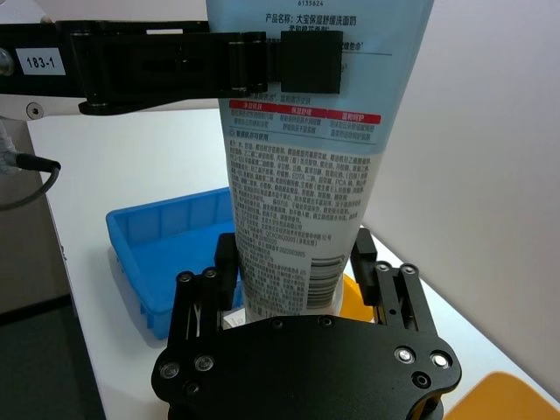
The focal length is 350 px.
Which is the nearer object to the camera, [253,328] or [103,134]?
[253,328]

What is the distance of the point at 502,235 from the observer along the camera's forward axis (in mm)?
466

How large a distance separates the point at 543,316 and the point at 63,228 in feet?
2.258

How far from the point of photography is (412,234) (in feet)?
1.922

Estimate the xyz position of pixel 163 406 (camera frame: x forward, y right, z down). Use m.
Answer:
(0.354, -0.123, 0.206)

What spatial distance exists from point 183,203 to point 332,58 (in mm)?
451

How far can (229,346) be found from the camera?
114 mm

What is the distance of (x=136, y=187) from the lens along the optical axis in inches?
24.61

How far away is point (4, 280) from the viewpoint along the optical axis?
0.967 m

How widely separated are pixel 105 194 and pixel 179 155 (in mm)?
192

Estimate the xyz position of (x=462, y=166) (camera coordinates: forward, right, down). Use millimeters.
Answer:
(487, 258, -60)

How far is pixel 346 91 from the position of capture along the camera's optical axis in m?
0.101

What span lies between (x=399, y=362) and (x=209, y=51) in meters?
0.112

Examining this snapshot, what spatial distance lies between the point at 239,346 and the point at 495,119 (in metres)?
0.462

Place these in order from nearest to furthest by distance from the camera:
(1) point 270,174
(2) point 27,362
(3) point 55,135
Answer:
1. (1) point 270,174
2. (3) point 55,135
3. (2) point 27,362

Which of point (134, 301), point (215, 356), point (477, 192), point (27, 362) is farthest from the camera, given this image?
point (27, 362)

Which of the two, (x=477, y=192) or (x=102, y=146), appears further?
(x=102, y=146)

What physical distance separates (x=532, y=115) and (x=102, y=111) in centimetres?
47.1

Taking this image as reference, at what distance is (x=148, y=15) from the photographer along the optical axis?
0.741 meters

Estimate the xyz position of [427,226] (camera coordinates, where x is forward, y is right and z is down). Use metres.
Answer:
(0.558, 0.238, 0.029)

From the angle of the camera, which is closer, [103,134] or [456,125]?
[456,125]

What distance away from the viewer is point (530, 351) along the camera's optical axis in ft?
1.557

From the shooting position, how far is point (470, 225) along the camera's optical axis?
1.638 ft
